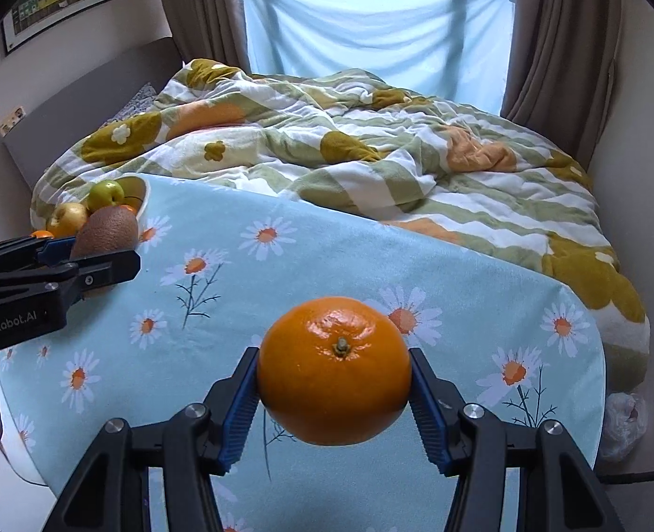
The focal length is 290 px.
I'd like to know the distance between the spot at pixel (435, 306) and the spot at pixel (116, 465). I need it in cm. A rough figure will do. 22 centimetres.
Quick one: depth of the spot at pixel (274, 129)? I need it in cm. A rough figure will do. 78 centimetres.
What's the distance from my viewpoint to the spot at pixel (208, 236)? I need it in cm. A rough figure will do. 28 centimetres.
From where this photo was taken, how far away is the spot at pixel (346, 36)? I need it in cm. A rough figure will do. 107 centimetres.
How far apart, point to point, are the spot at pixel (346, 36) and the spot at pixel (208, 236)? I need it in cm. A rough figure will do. 136 centimetres.
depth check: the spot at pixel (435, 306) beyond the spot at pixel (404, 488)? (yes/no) Yes.
